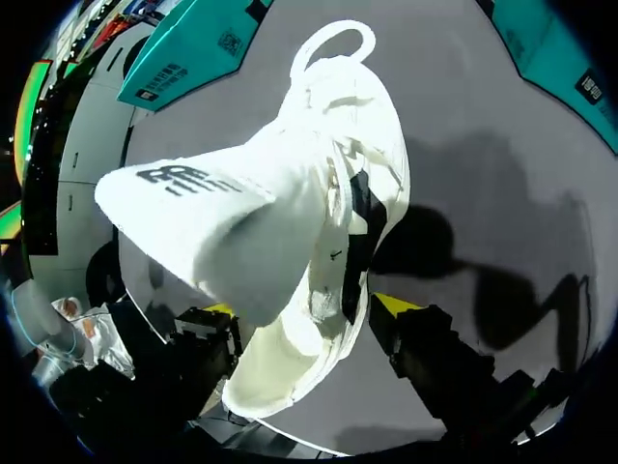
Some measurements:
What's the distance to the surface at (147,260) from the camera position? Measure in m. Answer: 0.38 m, roughly.
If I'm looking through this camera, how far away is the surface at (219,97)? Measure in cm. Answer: Close to 26 cm.
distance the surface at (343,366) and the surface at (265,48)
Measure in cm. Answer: I get 44 cm.
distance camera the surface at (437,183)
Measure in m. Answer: Roughly 0.15 m from the viewpoint.
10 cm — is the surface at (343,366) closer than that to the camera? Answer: nope
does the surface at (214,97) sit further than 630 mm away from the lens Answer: nope
